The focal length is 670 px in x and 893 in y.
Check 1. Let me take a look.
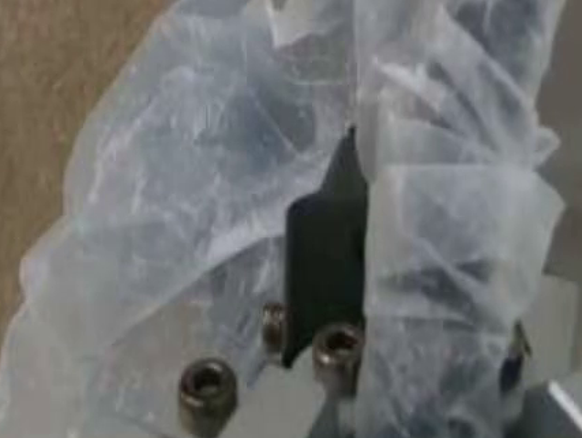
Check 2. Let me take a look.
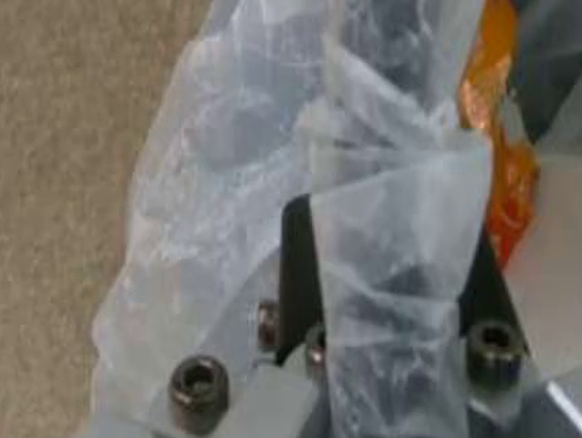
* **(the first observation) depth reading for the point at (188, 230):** 6.2 inches.
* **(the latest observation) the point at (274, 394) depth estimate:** 3.5 inches.
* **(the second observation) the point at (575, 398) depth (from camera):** 3.4 inches.
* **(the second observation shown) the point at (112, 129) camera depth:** 13.5 inches.
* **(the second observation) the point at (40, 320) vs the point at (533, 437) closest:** The point at (533, 437).
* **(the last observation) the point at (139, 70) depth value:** 13.8 inches.
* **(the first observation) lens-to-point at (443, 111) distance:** 3.9 inches.
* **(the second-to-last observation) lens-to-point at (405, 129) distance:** 4.0 inches.
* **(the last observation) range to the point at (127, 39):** 13.9 inches.
